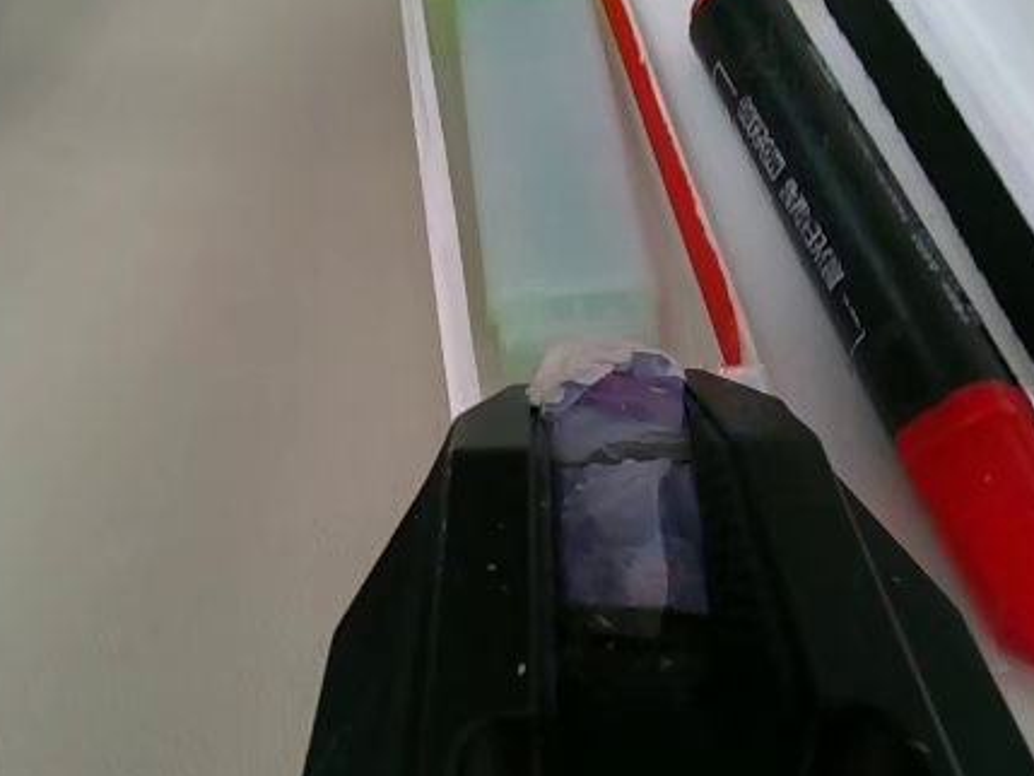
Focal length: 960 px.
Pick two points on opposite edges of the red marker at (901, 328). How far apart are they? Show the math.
True size ≈ 1.8 cm
Edge pixels: (852, 356), (963, 293)
Size in pixels = √((963 − 852)² + (356 − 293)²) = 128 px
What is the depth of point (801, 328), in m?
0.15
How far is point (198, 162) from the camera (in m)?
0.18
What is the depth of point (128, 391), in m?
0.15
